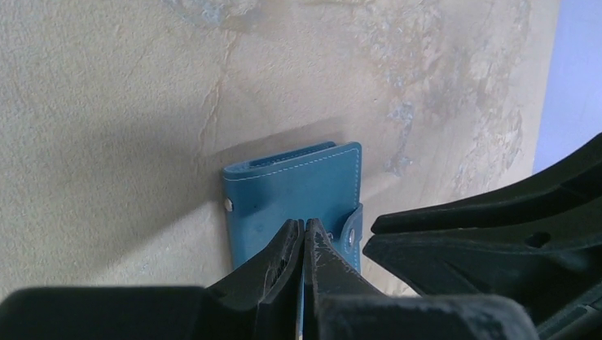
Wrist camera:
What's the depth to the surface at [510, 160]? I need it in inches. Approx. 16.9 in.
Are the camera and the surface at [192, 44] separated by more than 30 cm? No.
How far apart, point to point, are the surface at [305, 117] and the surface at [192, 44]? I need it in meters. Approx. 0.069 m.
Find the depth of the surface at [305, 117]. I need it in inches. Approx. 7.4 in.
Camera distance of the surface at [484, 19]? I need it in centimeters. Approx. 29.6 cm.
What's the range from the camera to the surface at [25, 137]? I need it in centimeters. Approx. 11.5 cm.
